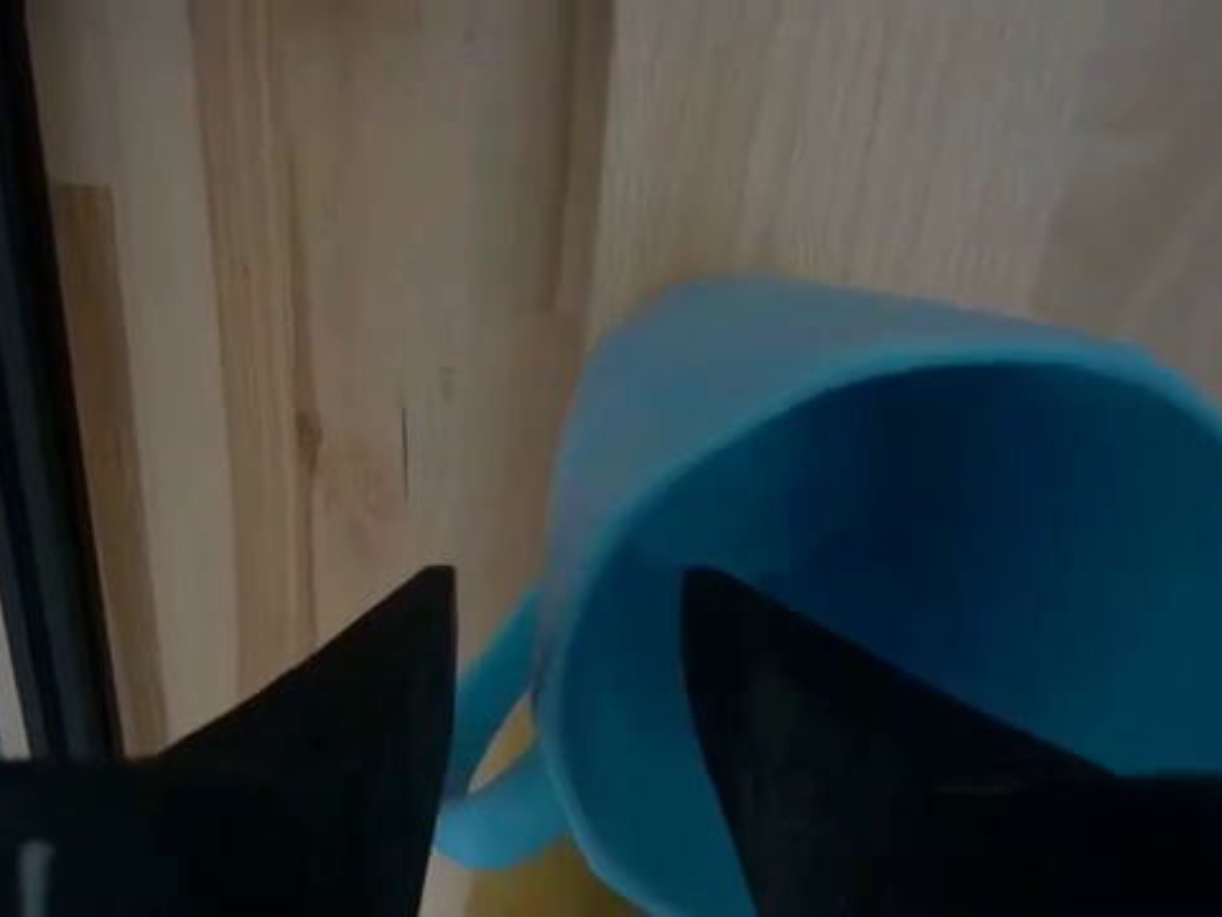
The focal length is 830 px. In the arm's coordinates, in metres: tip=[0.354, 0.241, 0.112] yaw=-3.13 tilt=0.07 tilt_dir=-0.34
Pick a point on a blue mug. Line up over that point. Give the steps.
Blue mug: pixel (1123, 536)
Spot straight below the gripper: (586, 610)
Gap right in the image ≈ 0.071 m
Gap up in the image ≈ 0.009 m
Image right, in the arm's axes = (cos(yaw), sin(yaw)) = (cos(-3.13), sin(-3.13)) = (-1.000, -0.012)
Image up, in the arm's axes = (-sin(yaw), cos(yaw)) = (0.012, -1.000)
Move = gap right × image right + gap up × image up = 0.071 × (-1.000, -0.012) + 0.009 × (0.012, -1.000) = (-0.071, -0.010) m
New position = tip + move = (0.354, 0.241) + (-0.071, -0.010) = (0.283, 0.231) m
Length of the move = √((-0.071)² + (-0.010)²) = 0.072 m
Lined up to begin with (within 0.02 m)? 0.072 ≥ 0.02, so no
